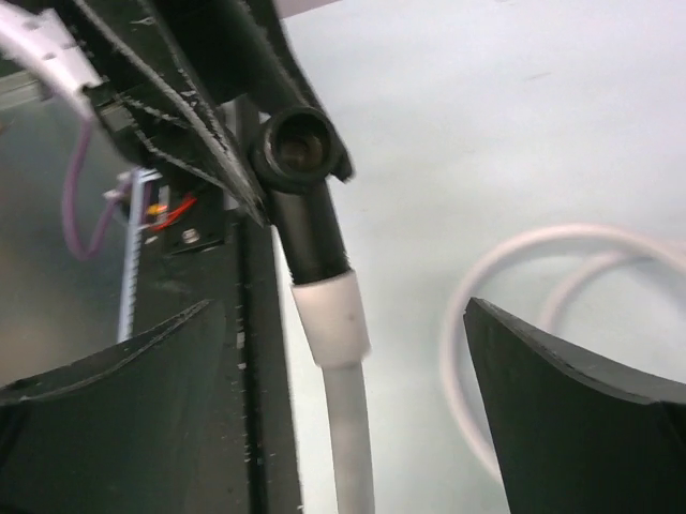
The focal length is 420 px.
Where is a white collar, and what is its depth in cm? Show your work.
Position in the image: (331, 316)
Opposite edges: (323, 280), (344, 365)
Apparent span = sqrt((344 - 323)^2 + (365 - 280)^2) = 88 px
Real span: about 2.9 cm
Distance = focal length * real span / apparent span = 420 * 2.9 / 88 = 13.8 cm
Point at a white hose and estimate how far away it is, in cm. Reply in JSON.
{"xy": [352, 459], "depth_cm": 14.4}
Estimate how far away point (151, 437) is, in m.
0.095
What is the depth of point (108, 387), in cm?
7.8
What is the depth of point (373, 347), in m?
0.359
